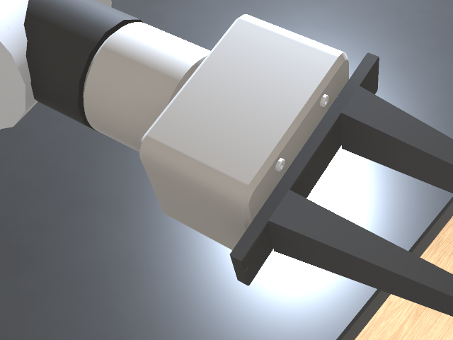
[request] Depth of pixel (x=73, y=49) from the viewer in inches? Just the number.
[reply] 13.1
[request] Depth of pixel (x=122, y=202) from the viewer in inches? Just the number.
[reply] 23.1
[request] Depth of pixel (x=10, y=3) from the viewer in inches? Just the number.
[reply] 13.5
